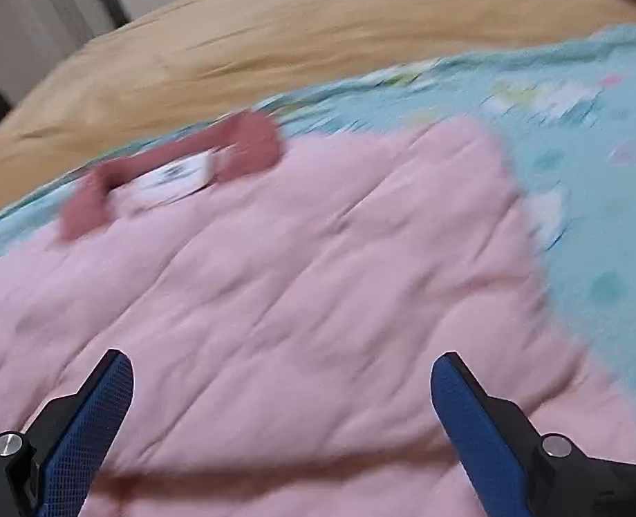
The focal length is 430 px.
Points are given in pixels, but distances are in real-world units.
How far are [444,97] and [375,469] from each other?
35.5 centimetres

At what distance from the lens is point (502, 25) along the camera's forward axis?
19.23 inches

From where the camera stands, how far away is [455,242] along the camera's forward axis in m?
0.224

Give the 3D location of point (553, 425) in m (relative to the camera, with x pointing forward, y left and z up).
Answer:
(0.163, -0.110, -0.077)

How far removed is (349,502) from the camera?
0.171 metres

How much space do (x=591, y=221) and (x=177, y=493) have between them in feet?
1.040

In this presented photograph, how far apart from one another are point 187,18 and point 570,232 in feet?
3.796

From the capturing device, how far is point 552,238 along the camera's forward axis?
26.1 cm

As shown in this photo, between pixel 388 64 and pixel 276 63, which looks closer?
pixel 388 64

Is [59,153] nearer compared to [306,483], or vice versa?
[306,483]

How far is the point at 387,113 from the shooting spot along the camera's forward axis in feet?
1.329

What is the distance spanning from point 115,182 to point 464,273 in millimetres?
375

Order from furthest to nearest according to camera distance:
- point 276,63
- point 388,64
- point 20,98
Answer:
point 20,98
point 276,63
point 388,64

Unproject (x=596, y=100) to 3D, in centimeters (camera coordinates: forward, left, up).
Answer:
(33.5, -28.2, 15.2)

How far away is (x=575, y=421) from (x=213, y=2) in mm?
1311

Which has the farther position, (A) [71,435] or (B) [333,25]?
(B) [333,25]

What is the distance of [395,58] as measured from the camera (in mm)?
485

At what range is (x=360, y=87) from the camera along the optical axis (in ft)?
1.447

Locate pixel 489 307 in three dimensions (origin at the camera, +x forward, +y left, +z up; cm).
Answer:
(19.9, -8.6, -2.4)

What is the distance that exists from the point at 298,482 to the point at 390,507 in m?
0.046

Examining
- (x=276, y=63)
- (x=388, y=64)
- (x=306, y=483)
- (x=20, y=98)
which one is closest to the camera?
(x=306, y=483)

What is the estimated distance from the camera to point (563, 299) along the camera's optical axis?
0.232 meters

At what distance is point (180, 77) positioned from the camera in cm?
66.7
